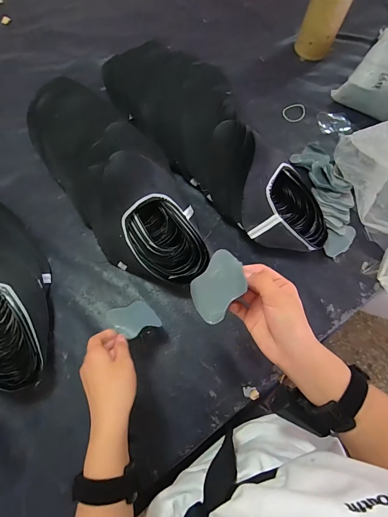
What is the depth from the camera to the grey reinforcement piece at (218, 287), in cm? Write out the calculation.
Opposite edges: (240, 261), (197, 312)
True span across the view ~ 7.7 cm
Span in the image = sqrt((240 - 197)**2 + (312 - 261)**2) = 67 px
Focal length ~ 310 px
Depth = focal length * true span / span in the image = 310 * 7.7 / 67 = 35.6 cm
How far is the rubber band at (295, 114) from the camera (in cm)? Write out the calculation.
Opposite edges: (281, 112), (306, 112)
True span across the view ~ 5.8 cm
Span in the image = 306 - 281 = 25 px
Depth = focal length * true span / span in the image = 310 * 5.8 / 25 = 71.9 cm
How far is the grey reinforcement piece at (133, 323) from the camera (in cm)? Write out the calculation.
Opposite edges: (111, 328), (153, 310)
True span across the view ~ 7.0 cm
Span in the image = sqrt((153 - 111)**2 + (328 - 310)**2) = 46 px
Depth = focal length * true span / span in the image = 310 * 7.0 / 46 = 47.2 cm
